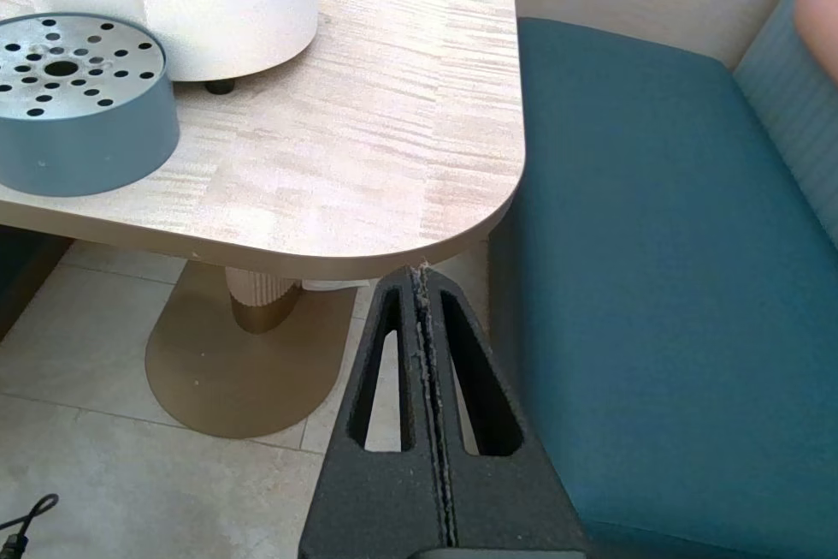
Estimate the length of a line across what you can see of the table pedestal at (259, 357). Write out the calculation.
Real size ≈ 39.5 cm
Endpoints: (149, 339), (338, 371)
Apparent size = √((338 - 149)² + (371 - 339)²) = 192 px
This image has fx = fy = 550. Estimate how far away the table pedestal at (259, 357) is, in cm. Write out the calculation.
Distance from the camera = focal length · real size / apparent size = 550 · 39.5 / 192 = 113.2 cm
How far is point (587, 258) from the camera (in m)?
0.749
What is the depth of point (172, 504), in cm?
93.3
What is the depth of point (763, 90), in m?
1.071
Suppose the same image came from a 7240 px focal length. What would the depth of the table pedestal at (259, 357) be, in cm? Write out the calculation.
Distance from the camera = focal length · real size / apparent size = 7240 · 39.5 / 192 = 1489.5 cm
